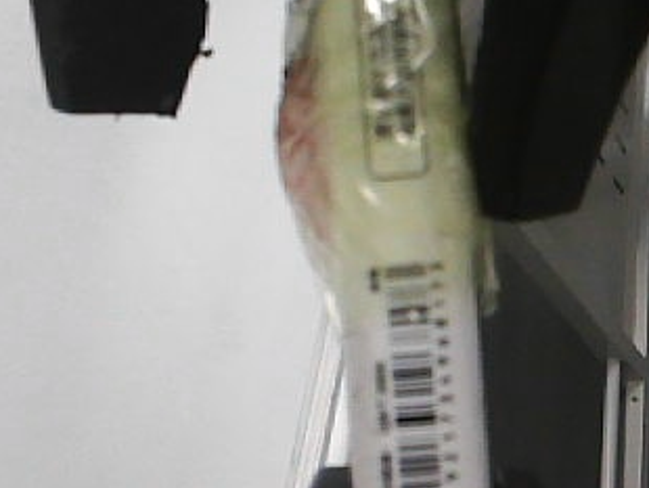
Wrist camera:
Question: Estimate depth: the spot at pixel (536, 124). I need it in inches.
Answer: 4 in.

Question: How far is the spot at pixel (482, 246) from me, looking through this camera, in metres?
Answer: 0.10 m.

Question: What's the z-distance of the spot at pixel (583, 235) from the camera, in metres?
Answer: 0.71 m.

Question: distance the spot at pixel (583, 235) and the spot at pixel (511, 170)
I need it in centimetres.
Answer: 63 cm.

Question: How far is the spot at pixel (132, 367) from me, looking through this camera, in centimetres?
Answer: 34 cm.

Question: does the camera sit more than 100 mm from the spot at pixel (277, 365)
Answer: Yes.

